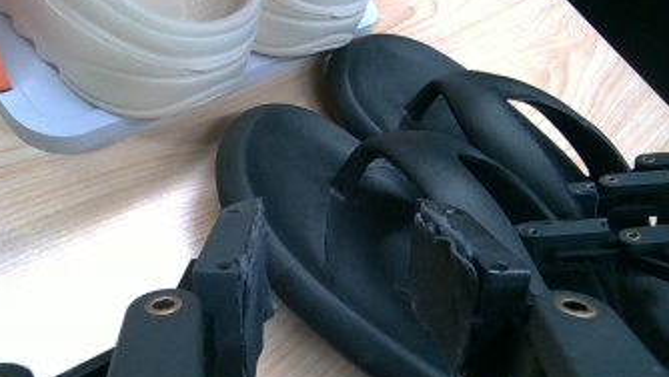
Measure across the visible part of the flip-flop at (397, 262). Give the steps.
Real size: about 10.8 cm
Endpoints: (338, 349), (475, 151)
Apparent size = sqrt((475 - 338)^2 + (349 - 151)^2) = 241 px
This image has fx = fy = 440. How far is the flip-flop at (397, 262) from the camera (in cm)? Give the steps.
Distance = focal length * real size / apparent size = 440 * 10.8 / 241 = 19.7 cm
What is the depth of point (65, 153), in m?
0.18
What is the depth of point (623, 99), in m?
0.42
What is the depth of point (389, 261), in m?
0.20
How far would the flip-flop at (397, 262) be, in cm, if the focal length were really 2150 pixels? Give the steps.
Distance = focal length * real size / apparent size = 2150 * 10.8 / 241 = 96.3 cm
